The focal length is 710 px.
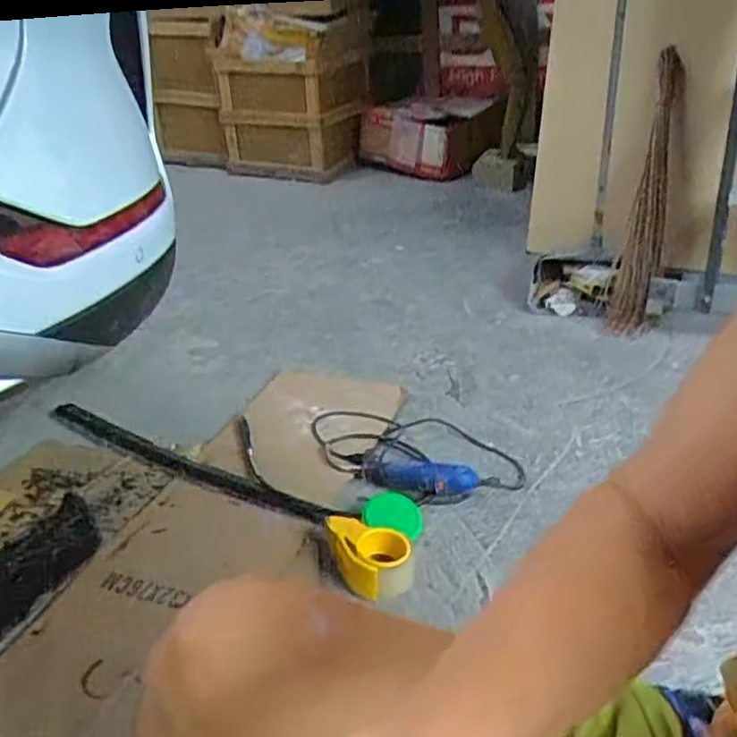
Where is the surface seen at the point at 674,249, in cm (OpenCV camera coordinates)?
(74.0, -28.6, 170.9)

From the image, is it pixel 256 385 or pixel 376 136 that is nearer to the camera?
pixel 256 385

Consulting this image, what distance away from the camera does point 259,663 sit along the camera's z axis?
0.396 metres

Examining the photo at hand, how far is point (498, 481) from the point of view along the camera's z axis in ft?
3.964

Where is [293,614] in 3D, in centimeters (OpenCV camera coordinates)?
(-4.5, 14.6, 42.1)

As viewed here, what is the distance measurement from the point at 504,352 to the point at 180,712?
1338mm

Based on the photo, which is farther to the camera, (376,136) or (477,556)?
(376,136)

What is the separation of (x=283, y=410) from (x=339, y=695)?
1086mm

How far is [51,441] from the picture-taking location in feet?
4.849

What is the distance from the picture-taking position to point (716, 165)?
170.1 centimetres

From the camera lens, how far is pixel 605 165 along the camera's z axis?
1687 mm

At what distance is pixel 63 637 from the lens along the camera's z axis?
98.2cm

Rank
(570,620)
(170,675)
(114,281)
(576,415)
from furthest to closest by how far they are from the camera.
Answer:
1. (576,415)
2. (114,281)
3. (170,675)
4. (570,620)

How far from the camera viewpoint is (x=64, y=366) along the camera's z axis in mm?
833

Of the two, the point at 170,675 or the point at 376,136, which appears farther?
the point at 376,136

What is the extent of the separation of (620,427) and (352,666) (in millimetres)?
1057

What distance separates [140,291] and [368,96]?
1.864 meters

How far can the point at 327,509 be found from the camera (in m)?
1.186

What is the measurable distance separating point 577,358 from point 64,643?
116.8cm

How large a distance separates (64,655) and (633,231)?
4.942 ft

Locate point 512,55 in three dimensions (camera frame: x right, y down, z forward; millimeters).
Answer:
(509, -1111, 2507)

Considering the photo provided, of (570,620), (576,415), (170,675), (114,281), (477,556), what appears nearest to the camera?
(570,620)

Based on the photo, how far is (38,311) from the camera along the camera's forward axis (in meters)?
0.787
